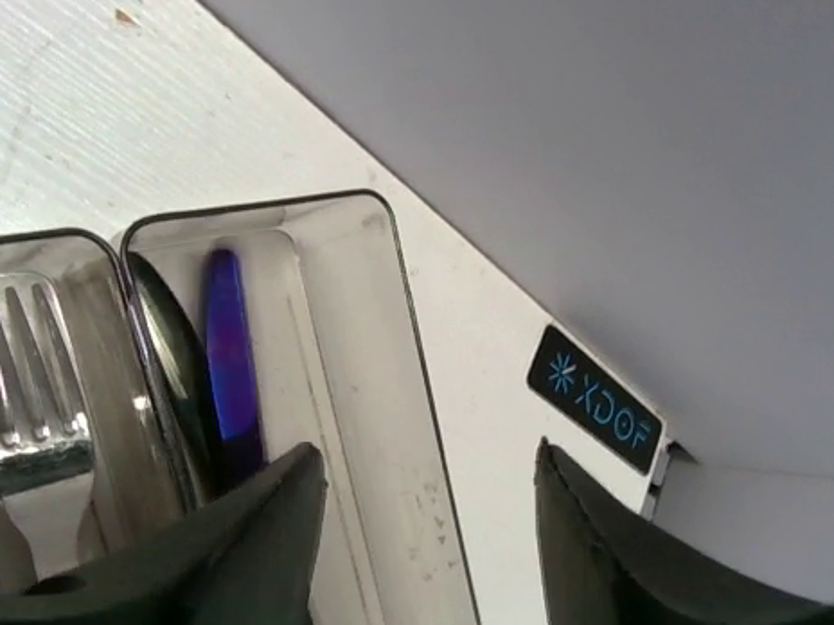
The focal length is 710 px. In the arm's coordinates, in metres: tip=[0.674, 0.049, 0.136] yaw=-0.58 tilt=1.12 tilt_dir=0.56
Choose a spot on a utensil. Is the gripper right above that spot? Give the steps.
Utensil: pixel (22, 374)
Spot straight below the gripper: (250, 448)
Offset right in the image ~ -0.059 m
Offset up in the image ~ 0.020 m
Image right, in the arm's axes = (cos(yaw), sin(yaw)) = (cos(-0.58), sin(-0.58)) = (0.836, -0.548)
Image up, in the arm's axes = (-sin(yaw), cos(yaw)) = (0.548, 0.836)
Move = offset right * image right + offset up * image up = -0.059 * (0.836, -0.548) + 0.020 * (0.548, 0.836) = (-0.038, 0.049) m
Target = tip + move = (0.674, 0.049) + (-0.038, 0.049) = (0.636, 0.098) m
Distance to move = sqrt((-0.038)**2 + 0.049**2) = 0.062 m
Lined up (within 0.02 m)? 0.062 >= 0.02, so no
